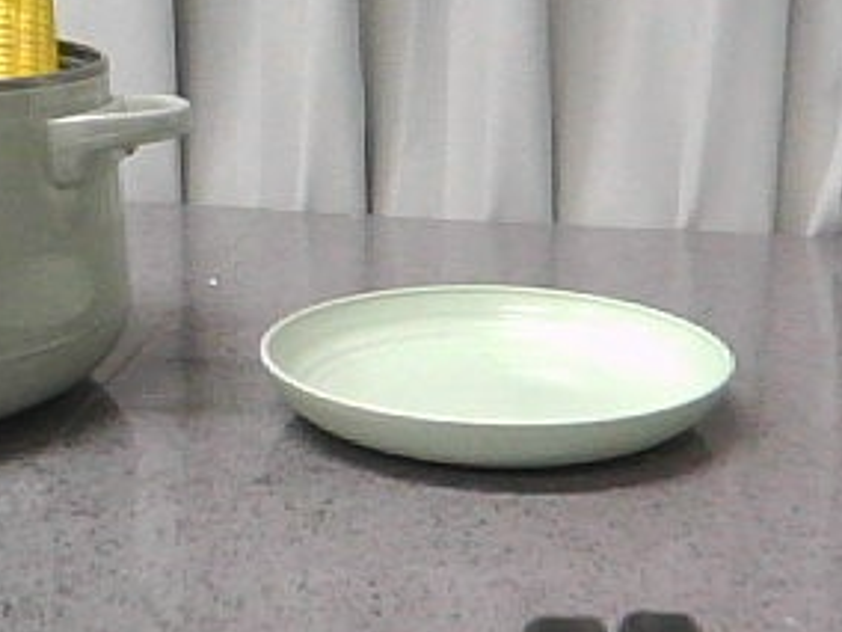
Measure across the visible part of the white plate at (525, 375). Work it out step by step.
Physical span ≈ 18.8 cm
Endpoints: (274, 375), (730, 375)
Span in the image = 730 − 274 = 456 px
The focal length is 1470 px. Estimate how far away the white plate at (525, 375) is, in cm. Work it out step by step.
Depth = focal length × physical span / span in the image = 1470 × 18.8 / 456 = 60.6 cm
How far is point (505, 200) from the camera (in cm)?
100.7
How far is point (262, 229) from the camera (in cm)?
94.4
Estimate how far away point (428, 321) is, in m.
0.690
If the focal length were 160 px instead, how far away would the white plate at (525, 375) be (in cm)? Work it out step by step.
Depth = focal length × physical span / span in the image = 160 × 18.8 / 456 = 6.6 cm
